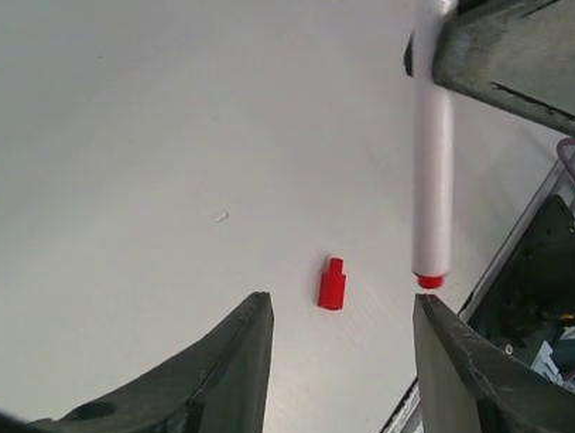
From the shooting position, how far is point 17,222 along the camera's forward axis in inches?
11.24

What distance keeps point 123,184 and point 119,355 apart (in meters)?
0.093

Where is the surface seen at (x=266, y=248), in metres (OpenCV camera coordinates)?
(-0.013, 0.020, 0.352)

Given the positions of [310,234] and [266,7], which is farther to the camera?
[266,7]

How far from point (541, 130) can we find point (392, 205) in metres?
0.243

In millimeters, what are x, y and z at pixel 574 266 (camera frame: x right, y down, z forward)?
(227, 39, 411)

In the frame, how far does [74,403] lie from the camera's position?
10.89 inches

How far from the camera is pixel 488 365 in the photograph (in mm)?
90

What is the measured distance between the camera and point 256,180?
361mm

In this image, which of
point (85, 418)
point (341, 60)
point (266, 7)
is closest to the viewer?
point (85, 418)

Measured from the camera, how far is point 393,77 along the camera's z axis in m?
0.452

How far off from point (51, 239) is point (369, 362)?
8.31 inches

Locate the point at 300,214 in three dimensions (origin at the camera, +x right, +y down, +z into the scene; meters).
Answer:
(0.009, -0.001, 0.372)

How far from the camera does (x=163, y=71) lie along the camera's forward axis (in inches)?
13.68

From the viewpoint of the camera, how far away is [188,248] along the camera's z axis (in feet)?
1.072

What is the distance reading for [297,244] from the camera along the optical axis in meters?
0.365

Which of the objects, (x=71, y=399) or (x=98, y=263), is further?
(x=98, y=263)

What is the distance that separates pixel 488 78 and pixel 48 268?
245mm

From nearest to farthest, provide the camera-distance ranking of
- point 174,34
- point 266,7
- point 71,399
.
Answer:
point 71,399 → point 174,34 → point 266,7

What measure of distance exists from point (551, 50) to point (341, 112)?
306 millimetres

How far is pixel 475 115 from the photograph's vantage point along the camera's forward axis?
0.498 meters

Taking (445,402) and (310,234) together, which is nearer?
(445,402)

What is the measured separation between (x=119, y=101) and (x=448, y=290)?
27.4cm
